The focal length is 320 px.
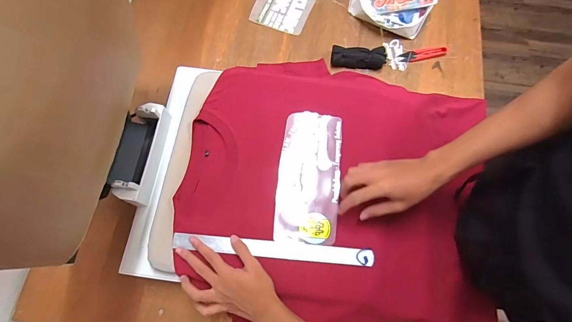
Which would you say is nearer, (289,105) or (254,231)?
(254,231)

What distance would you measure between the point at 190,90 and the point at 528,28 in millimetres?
2061

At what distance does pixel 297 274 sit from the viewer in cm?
52.4

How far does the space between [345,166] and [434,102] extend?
0.844 ft

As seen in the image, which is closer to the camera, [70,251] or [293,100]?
[70,251]

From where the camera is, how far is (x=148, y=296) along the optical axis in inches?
23.93

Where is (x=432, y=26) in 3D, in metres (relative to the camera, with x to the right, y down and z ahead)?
(0.370, -0.340, 0.804)

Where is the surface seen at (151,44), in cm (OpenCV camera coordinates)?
(-33.3, -28.8, 78.5)

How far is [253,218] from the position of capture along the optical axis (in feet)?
1.774

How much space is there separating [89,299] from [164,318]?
15.7 cm

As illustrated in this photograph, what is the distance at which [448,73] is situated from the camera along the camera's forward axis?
774 mm

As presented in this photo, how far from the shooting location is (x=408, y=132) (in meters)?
0.646

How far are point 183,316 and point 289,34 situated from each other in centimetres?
67.3

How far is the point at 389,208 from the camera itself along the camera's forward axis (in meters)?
0.487

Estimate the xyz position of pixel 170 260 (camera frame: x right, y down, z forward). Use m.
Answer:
(-0.194, 0.166, 0.531)

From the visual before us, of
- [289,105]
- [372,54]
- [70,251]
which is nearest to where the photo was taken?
[70,251]

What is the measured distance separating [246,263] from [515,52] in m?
1.974

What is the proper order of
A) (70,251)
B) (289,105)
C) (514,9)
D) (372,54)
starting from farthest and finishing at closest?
(514,9), (372,54), (289,105), (70,251)

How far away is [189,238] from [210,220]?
1.74 inches

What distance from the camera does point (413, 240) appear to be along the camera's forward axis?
1.742ft

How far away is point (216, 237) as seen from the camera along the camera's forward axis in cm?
53.4

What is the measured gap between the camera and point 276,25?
0.809 metres

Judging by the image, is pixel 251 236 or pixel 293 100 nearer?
pixel 251 236
